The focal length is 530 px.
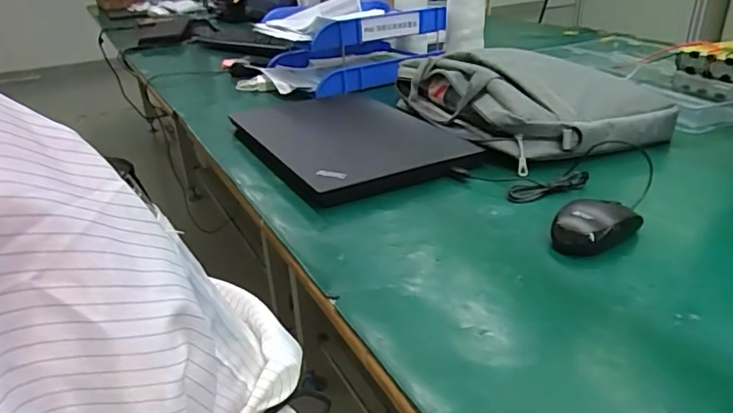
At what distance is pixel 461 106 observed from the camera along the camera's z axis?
31.87 inches

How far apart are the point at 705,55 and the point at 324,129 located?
740 millimetres

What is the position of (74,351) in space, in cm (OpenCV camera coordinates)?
(-9.0, 4.4, 16.2)

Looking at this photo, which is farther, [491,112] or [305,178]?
[491,112]

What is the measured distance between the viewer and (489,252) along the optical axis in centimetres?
53.2

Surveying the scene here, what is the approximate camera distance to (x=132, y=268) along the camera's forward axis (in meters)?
0.177

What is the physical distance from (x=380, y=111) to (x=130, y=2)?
2.074 m

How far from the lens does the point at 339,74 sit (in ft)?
3.457

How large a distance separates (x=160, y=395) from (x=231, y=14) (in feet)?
6.533

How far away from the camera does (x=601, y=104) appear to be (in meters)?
0.767

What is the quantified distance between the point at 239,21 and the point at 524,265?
160.1 cm

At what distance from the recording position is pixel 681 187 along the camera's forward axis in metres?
0.669

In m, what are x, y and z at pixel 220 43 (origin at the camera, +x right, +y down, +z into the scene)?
(-0.440, -0.490, 1.587)

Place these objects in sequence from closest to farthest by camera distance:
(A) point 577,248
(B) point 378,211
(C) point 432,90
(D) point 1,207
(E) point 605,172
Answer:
(D) point 1,207 < (A) point 577,248 < (B) point 378,211 < (E) point 605,172 < (C) point 432,90

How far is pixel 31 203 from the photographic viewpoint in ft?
0.514

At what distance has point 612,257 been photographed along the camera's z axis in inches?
20.82

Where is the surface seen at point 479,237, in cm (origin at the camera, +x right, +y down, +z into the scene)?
(12.0, 3.3, 56.0)

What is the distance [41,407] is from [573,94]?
767 millimetres

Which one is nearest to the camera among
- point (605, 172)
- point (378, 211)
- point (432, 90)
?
point (378, 211)

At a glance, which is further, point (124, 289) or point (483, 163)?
point (483, 163)

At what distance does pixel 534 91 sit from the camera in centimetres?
80.9
